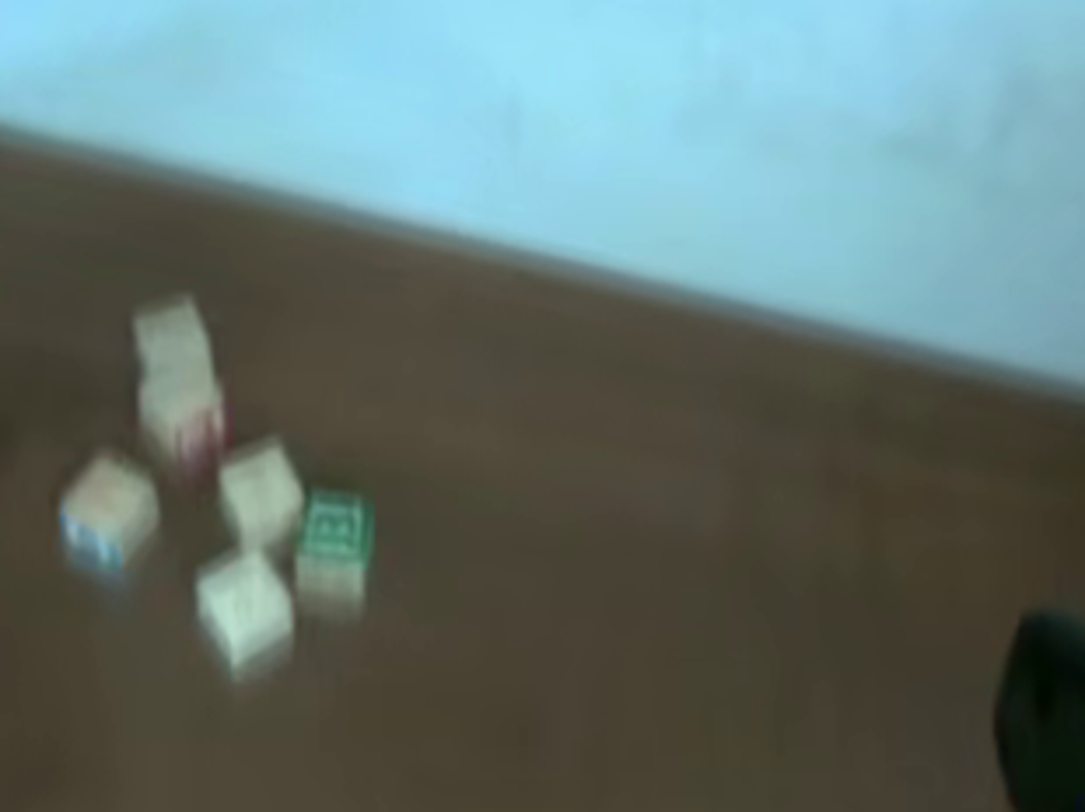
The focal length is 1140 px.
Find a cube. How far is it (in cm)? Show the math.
Location: (243, 610)
Edge pixels: (207, 633), (285, 594)
Size in the image = sqrt((285 - 207)**2 + (633 - 594)**2) = 87 px
Actual size ~ 3.5 cm
Distance = focal length * actual size / size in the image = 1140 * 3.5 / 87 = 45.9 cm
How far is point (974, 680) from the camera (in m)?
0.514
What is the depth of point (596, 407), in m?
0.597
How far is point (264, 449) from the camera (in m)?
0.559
